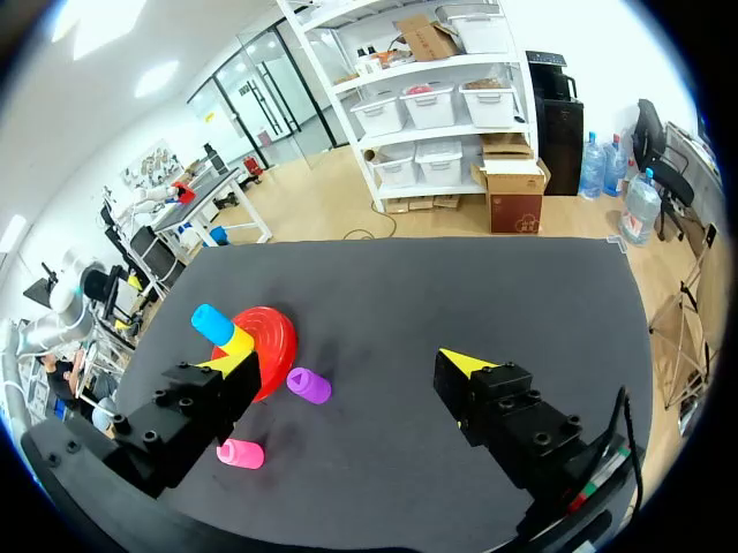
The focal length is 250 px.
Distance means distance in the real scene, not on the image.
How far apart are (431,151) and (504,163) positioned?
515 millimetres

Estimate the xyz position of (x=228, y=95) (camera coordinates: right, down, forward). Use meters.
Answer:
(-2.279, -3.146, 3.105)

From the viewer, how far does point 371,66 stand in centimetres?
102.4

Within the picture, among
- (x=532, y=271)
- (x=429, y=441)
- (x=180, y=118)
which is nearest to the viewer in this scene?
(x=429, y=441)

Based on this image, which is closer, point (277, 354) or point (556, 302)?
point (556, 302)

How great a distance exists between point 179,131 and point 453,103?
466.6 cm

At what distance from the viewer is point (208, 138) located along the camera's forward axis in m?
3.73

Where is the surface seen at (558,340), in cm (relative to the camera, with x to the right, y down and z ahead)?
(24.3, 8.5, 20.7)

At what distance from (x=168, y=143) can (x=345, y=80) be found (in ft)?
12.91

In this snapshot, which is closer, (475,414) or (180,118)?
(475,414)

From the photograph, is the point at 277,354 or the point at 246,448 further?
the point at 277,354

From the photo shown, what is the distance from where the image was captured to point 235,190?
1852 millimetres

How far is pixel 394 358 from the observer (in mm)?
285

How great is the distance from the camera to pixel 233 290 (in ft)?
1.69

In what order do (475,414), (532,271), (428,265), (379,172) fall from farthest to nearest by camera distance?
(379,172), (428,265), (532,271), (475,414)

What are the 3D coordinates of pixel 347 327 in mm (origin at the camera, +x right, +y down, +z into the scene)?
(-11, 83, 342)

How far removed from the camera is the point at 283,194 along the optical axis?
2.93 meters

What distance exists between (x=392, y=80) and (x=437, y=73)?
0.33 metres

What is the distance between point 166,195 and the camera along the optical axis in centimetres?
138.8

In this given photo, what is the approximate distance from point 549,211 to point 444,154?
2.713 feet

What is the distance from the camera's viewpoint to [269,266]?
1.699ft

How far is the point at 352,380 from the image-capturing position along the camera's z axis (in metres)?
0.28

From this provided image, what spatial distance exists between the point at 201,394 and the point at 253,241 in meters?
2.53
